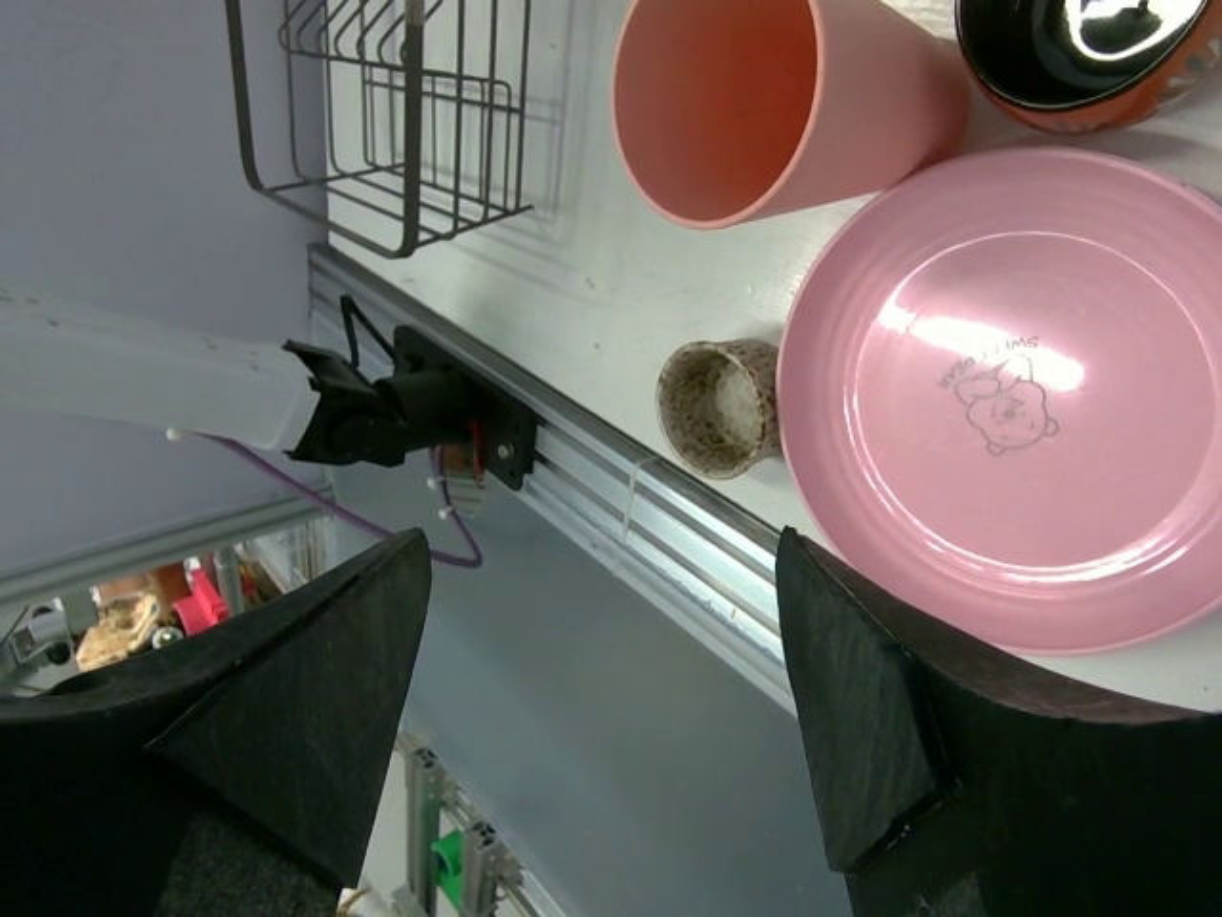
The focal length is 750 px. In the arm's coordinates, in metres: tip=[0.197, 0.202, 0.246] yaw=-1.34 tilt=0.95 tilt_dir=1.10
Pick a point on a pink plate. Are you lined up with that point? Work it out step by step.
Pink plate: pixel (1003, 344)
Going straight down, the gripper lands at: (1044, 374)
Offset right in the image ~ -0.017 m
Offset up in the image ~ 0.009 m
Image right, in the arm's axes = (cos(yaw), sin(yaw)) = (cos(-1.34), sin(-1.34)) = (0.229, -0.973)
Image up, in the arm's axes = (-sin(yaw), cos(yaw)) = (0.973, 0.229)
Move = offset right * image right + offset up * image up = -0.017 * (0.229, -0.973) + 0.009 * (0.973, 0.229) = (0.005, 0.019) m
Target = tip + move = (0.197, 0.202) + (0.005, 0.019) = (0.202, 0.221) m
Distance to move = sqrt(0.005**2 + 0.019**2) = 0.01965 m
Lined up (within 0.02 m)? 0.01965 < 0.02, so yes
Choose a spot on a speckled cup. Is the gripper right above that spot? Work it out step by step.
Speckled cup: pixel (715, 383)
Going straight down, the gripper lands at: (1044, 374)
Offset right in the image ~ -0.167 m
Offset up in the image ~ -0.031 m
Image right, in the arm's axes = (cos(yaw), sin(yaw)) = (cos(-1.34), sin(-1.34)) = (0.229, -0.973)
Image up, in the arm's axes = (-sin(yaw), cos(yaw)) = (0.973, 0.229)
Move = offset right * image right + offset up * image up = -0.167 * (0.229, -0.973) + (-0.031) * (0.973, 0.229) = (-0.068, 0.155) m
Target = tip + move = (0.197, 0.202) + (-0.068, 0.155) = (0.129, 0.357) m
Distance to move = sqrt((-0.068)**2 + 0.155**2) = 0.169 m
Lined up (within 0.02 m)? 0.169 >= 0.02, so no
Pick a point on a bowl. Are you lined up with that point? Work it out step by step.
Bowl: pixel (1066, 65)
Going straight down, the gripper lands at: (1044, 374)
Offset right in the image ~ -0.005 m, after correcting for the viewing angle (in raw pixels, the point is right of the landing spot)
Offset up in the image ~ 0.110 m
Image right, in the arm's axes = (cos(yaw), sin(yaw)) = (cos(-1.34), sin(-1.34)) = (0.229, -0.973)
Image up, in the arm's axes = (-sin(yaw), cos(yaw)) = (0.973, 0.229)
Move = offset right * image right + offset up * image up = -0.005 * (0.229, -0.973) + 0.110 * (0.973, 0.229) = (0.106, 0.030) m
Target = tip + move = (0.197, 0.202) + (0.106, 0.030) = (0.303, 0.232) m
Distance to move = sqrt(0.106**2 + 0.030**2) = 0.110 m
Lined up (within 0.02 m)? 0.110 >= 0.02, so no
